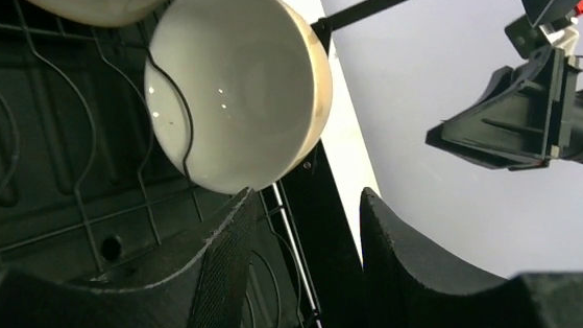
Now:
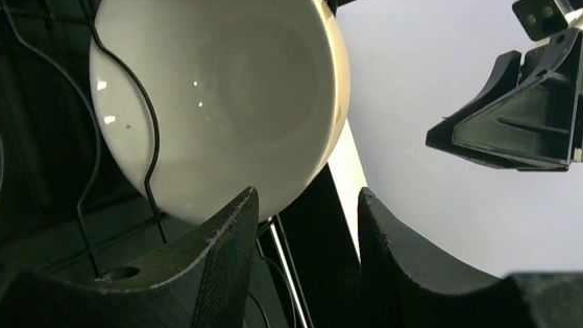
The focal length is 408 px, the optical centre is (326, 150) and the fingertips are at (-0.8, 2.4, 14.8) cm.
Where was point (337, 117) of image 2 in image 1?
[318, 113]
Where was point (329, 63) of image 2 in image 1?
[311, 75]
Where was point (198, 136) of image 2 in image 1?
[222, 130]
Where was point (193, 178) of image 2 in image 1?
[217, 161]
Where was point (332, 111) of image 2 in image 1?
[312, 108]
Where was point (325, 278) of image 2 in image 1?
[326, 253]
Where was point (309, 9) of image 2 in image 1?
[296, 39]
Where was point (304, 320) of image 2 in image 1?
[308, 291]
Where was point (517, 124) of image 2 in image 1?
[499, 125]
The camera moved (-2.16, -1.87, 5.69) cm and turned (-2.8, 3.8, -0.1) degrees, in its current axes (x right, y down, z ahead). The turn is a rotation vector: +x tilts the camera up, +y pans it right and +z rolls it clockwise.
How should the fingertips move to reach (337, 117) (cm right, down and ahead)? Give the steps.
Match in image 1: (318, 113)
Lens distortion: small
With the camera's turn undone = (318, 113) rotated by (2.8, -3.8, 0.1) degrees = (291, 93)
Disparity in x = 291 - 337 = -46 px
Pixels from centre = 291 - 326 = -35 px
Depth = (focal length × move right - pixels from centre × move ahead) / disparity = (408 × (-2.16) - (-35) × 5.69) / (-46) = (-881.28 - (-199.15)) / (-46) = -682.13 / (-46) = 14.8 cm
Right of the camera = (x - centre x) × depth / focal length = (337 - 326) × 14.8 / 408 = 0.4 cm
Down from the camera = (y - centre y) × depth / focal length = (117 - 150) × 14.8 / 408 = -1.2 cm
Offset = (right, down, depth) - fingertips = (0.4, -1.2, 14.8) - (-0.8, 2.4, 14.8) = (1.2, -3.6, 0.0) cm
Between the fingers? no
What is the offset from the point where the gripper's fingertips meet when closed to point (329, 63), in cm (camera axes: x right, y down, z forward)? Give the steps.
Match in image 1: (311, 75)
Lens distortion: small
With the camera's turn undone = (311, 75) rotated by (2.8, -3.8, 0.1) degrees = (284, 54)
Disparity in x = 284 - 329 = -45 px
Pixels from centre = 284 - 326 = -42 px
Depth = (focal length × move right - pixels from centre × move ahead) / disparity = (408 × (-2.16) - (-42) × 5.69) / (-45) = (-881.28 - (-238.98)) / (-45) = -642.3 / (-45) = 14.3 cm
Right of the camera = (x - centre x) × depth / focal length = (329 - 326) × 14.3 / 408 = 0.1 cm
Down from the camera = (y - centre y) × depth / focal length = (63 - 150) × 14.3 / 408 = -3.0 cm
Offset = (right, down, depth) - fingertips = (0.1, -3.0, 14.3) - (-0.8, 2.4, 14.8) = (0.9, -5.4, -0.5) cm
Between the fingers? no
